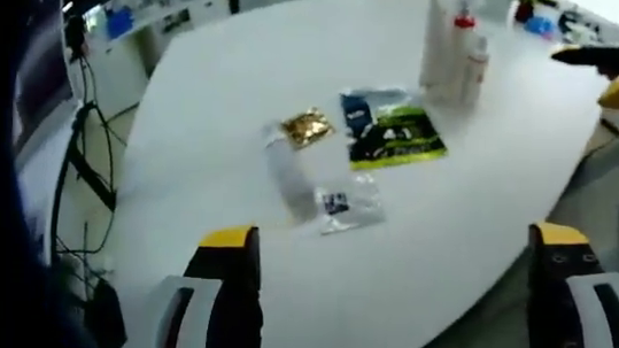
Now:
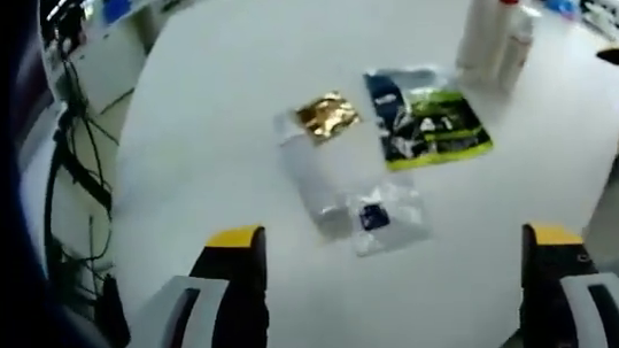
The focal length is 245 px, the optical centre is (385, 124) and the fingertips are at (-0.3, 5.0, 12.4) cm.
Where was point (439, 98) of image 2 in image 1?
[401, 112]
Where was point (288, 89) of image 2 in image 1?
[274, 103]
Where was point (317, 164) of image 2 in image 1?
[295, 165]
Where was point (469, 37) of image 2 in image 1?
[427, 58]
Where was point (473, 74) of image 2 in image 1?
[435, 91]
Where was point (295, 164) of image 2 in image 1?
[276, 162]
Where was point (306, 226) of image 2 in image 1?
[281, 212]
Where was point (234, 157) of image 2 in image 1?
[228, 161]
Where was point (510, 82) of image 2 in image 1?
[470, 98]
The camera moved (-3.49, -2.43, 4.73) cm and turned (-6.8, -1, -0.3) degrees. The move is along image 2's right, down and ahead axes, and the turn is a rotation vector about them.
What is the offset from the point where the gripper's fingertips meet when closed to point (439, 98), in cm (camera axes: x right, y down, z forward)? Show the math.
Same point in image 1: (401, 112)
Lens distortion: small
Without the rotation = (401, 112) rotated by (6.8, 1, 0.3) degrees = (406, 83)
Shift in x = 406 - 439 = -33 px
Pixels from centre = 406 - 385 = 21 px
Depth = (focal length × move right - pixels from centre × move ahead) / shift = (245 × (-3.49) - 21 × 4.73) / (-33) = (-855.05 - 99.33) / (-33) = -954.38 / (-33) = 28.9 cm
Right of the camera = (x - centre x) × depth / focal length = (439 - 385) × 28.9 / 245 = 6.4 cm
Down from the camera = (y - centre y) × depth / focal length = (98 - 124) × 28.9 / 245 = -3.1 cm
Offset = (right, down, depth) - fingertips = (6.4, -3.1, 28.9) - (-0.3, 5.0, 12.4) = (6.7, -8.1, 16.5) cm
If I closed now, would that point be between the fingertips? no
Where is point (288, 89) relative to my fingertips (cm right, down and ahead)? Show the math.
Same point in image 1: (274, 103)
Lens distortion: too large to triangulate
Estimated depth ≈ 29.9 cm
Right of the camera ≈ -12.7 cm
Down from the camera ≈ -4.6 cm
Offset = (right, down, depth) - fingertips = (-12.7, -4.6, 29.9) - (-0.3, 5.0, 12.4) = (-12.4, -9.6, 17.5) cm
If I closed now, would that point be between the fingertips? no
